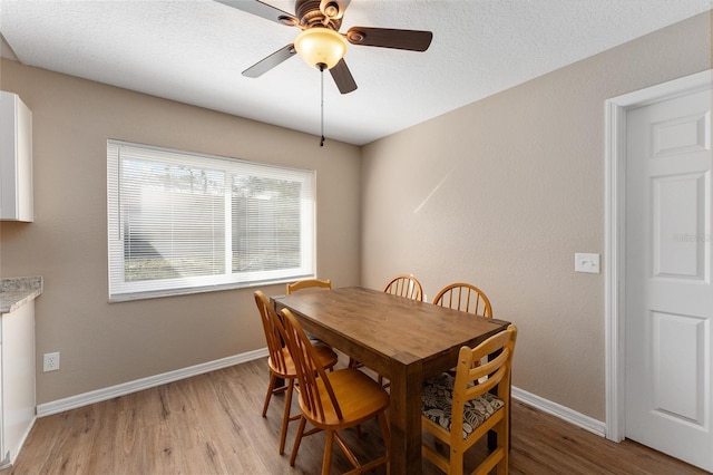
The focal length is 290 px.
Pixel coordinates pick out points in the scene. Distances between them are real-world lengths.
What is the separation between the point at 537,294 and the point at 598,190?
829 mm

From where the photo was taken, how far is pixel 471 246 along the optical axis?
2654mm

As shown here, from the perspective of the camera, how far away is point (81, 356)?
2.22 metres

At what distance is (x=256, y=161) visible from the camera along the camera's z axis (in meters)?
3.10

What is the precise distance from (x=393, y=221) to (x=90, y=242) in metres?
2.78

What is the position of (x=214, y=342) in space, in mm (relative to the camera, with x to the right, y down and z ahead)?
(-1360, 1008, 2811)

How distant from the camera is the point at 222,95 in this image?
252 cm

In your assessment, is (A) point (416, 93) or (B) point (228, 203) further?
(B) point (228, 203)

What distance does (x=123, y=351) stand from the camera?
7.80ft

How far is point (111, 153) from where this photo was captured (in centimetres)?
238

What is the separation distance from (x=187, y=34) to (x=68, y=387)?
2611 mm

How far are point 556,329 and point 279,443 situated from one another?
6.66ft

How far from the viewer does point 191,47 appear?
1.86m

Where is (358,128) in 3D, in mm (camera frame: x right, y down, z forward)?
(19, -1227, 3316)

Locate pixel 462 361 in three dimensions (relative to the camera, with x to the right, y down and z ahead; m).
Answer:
(0.41, 0.47, 1.12)

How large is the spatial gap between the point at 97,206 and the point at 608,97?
12.2 ft

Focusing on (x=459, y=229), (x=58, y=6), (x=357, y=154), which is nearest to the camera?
(x=58, y=6)

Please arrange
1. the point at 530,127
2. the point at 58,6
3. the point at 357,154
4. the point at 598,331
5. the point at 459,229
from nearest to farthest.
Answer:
the point at 58,6 < the point at 598,331 < the point at 530,127 < the point at 459,229 < the point at 357,154

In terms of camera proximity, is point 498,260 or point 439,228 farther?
point 439,228

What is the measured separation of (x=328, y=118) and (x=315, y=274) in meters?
1.77

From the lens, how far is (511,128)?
237cm

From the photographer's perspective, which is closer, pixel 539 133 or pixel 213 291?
pixel 539 133

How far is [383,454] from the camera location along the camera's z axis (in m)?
1.73
